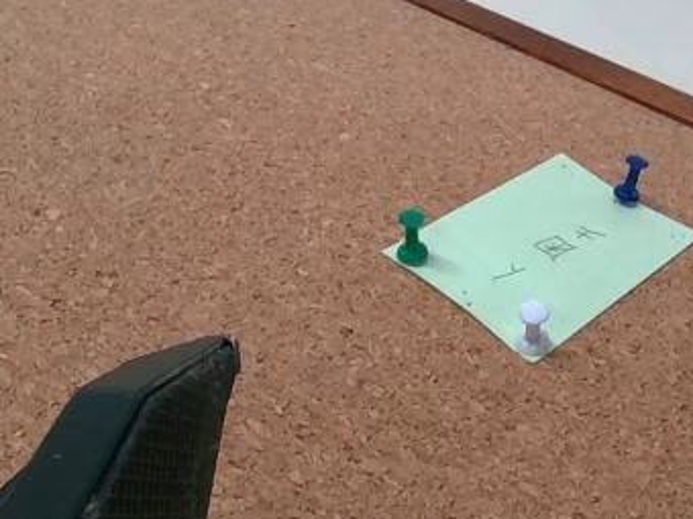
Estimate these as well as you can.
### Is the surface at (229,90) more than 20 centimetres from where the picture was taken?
yes

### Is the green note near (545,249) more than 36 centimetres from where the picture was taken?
no

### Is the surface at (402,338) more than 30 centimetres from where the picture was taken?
no

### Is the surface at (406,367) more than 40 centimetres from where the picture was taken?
no

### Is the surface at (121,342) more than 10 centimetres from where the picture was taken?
yes

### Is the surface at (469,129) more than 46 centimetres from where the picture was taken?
no

